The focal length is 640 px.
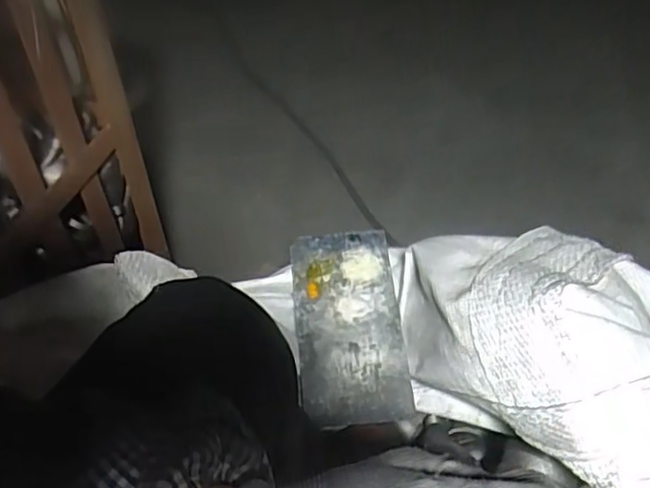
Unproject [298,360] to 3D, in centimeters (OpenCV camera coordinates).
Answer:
(-2.9, 12.8, 70.6)

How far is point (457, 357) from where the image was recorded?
0.62 meters

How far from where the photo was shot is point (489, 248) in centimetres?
67.2

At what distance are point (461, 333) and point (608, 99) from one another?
1.14 meters

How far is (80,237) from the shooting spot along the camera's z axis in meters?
0.93

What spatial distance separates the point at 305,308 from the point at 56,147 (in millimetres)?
398

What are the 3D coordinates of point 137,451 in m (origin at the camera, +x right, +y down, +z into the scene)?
(-0.078, 0.086, 0.265)

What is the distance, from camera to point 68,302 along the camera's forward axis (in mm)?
634

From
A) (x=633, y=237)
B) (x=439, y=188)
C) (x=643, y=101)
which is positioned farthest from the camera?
(x=439, y=188)

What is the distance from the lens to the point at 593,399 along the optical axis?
52.5cm

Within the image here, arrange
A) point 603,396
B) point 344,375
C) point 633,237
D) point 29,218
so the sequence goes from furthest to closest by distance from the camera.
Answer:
1. point 633,237
2. point 29,218
3. point 344,375
4. point 603,396

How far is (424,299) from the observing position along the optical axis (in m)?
0.69

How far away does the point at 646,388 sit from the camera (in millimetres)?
525

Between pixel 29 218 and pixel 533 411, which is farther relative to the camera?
pixel 29 218

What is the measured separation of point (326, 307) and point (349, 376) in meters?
0.08

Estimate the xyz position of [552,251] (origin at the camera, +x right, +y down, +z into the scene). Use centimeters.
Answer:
(22.7, 0.8, 65.3)

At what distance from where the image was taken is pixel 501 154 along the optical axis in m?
1.61

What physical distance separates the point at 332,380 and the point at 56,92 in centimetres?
51.2

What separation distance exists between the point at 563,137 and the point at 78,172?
1.17 metres

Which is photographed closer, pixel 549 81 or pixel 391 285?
pixel 391 285

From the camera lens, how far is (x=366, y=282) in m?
0.75

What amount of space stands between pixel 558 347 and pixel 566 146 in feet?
3.74

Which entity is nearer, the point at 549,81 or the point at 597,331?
the point at 597,331
